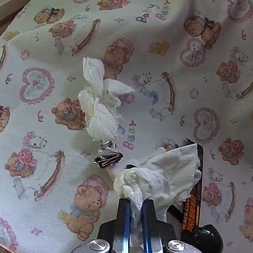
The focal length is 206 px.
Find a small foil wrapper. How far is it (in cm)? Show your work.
Position in the image: (108, 158)
Edge pixels: (98, 146), (114, 165)
Size in pixels = sqrt((114 - 98)^2 + (165 - 146)^2) = 25 px
True size ≈ 1.8 cm
Depth = focal length * true size / size in pixels = 206 * 1.8 / 25 = 14.8 cm
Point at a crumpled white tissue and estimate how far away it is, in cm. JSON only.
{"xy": [165, 173], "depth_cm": 13.5}
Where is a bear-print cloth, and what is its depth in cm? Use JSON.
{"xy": [235, 39], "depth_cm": 16.1}
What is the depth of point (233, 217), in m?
0.182
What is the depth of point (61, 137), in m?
0.158
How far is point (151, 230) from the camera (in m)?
0.089
